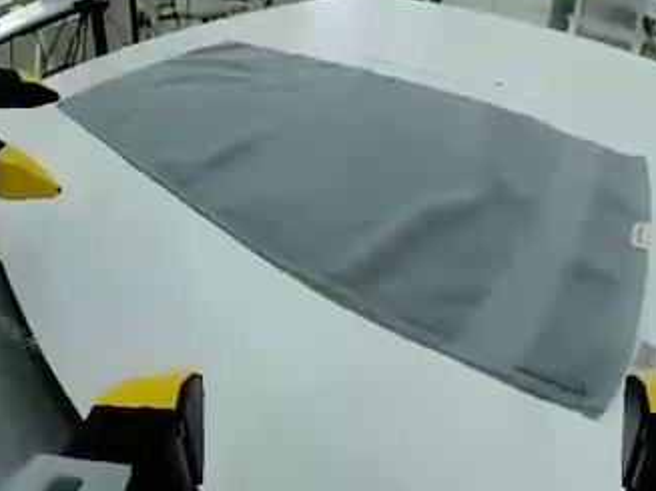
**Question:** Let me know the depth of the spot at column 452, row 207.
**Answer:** 32.2 cm.

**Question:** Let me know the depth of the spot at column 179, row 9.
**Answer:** 282.3 cm.

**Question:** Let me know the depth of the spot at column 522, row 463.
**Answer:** 17.0 cm.

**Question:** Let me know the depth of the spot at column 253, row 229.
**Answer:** 30.7 cm.

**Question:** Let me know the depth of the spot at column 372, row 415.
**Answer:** 20.0 cm.

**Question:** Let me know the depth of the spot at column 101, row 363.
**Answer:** 22.2 cm.

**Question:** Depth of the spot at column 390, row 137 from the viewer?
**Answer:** 41.0 cm.

